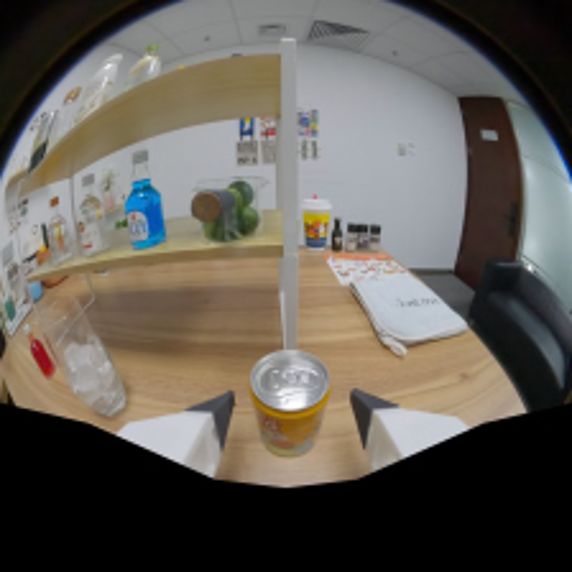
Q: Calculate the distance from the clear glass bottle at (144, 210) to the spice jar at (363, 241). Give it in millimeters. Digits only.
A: 595
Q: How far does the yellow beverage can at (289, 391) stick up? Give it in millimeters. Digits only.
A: 96
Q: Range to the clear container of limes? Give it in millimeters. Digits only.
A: 156
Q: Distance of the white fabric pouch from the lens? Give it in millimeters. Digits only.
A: 333
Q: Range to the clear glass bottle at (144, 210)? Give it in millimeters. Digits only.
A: 165
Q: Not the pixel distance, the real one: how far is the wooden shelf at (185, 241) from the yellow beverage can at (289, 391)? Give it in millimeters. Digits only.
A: 162
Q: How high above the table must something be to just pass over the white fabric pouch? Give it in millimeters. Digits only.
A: 22
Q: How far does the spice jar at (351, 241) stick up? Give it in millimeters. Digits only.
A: 71
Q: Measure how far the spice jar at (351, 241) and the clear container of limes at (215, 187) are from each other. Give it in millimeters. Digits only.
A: 539
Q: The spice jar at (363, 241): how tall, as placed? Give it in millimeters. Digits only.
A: 73
